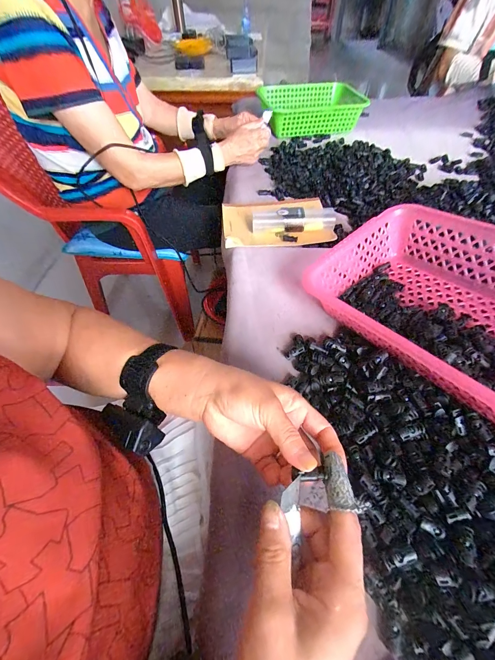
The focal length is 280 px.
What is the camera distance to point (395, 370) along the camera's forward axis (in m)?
0.32

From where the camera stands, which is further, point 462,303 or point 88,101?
point 88,101

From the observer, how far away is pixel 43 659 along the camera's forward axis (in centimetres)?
14.4

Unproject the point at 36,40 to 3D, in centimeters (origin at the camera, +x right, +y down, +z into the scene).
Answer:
(-34.7, -47.5, 45.9)

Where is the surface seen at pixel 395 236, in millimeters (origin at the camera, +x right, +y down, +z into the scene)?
(228, -145, 432)

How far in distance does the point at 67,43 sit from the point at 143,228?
337 mm

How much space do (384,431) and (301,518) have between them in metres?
0.13

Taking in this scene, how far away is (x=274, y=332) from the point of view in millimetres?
396

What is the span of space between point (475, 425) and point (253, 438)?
0.23 metres

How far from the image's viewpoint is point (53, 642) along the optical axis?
14.9 centimetres

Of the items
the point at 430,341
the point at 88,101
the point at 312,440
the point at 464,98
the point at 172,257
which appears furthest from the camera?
the point at 464,98

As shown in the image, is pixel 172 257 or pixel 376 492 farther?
pixel 172 257

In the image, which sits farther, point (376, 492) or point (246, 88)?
point (246, 88)

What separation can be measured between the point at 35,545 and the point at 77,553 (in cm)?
2.6

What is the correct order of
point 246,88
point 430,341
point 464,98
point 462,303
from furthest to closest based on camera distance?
point 246,88 → point 464,98 → point 462,303 → point 430,341

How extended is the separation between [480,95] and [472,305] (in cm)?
116.5

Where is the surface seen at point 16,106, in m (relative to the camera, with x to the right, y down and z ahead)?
(-0.480, -0.465, 0.581)

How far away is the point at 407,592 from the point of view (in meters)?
0.23

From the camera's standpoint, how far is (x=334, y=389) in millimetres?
330

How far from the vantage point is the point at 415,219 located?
404 mm

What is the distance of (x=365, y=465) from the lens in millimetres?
278

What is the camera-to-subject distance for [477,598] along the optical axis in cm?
21.2

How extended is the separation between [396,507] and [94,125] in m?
0.76
